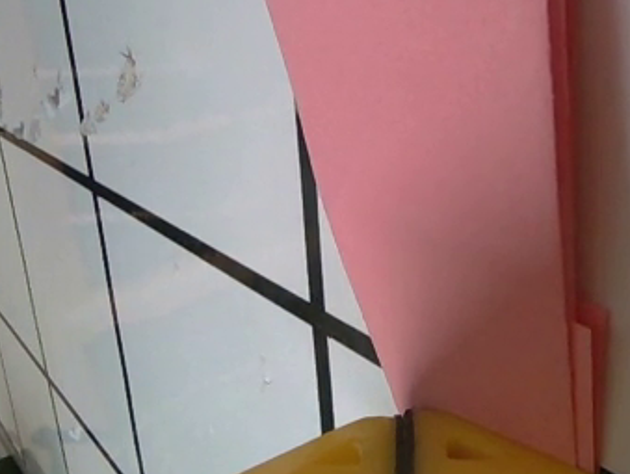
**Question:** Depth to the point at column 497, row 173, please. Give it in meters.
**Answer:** 0.068 meters

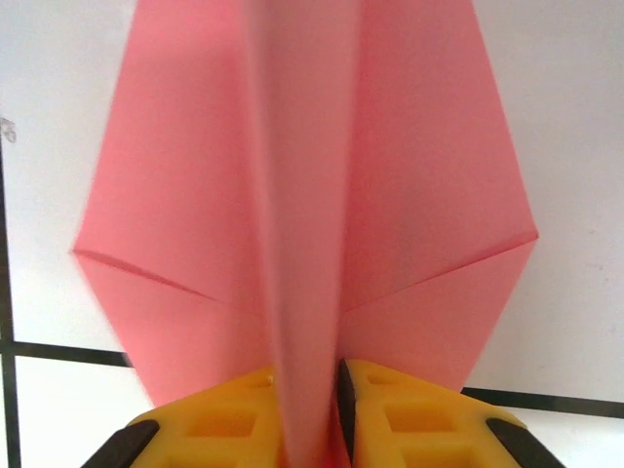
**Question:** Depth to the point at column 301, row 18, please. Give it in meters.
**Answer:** 0.080 meters

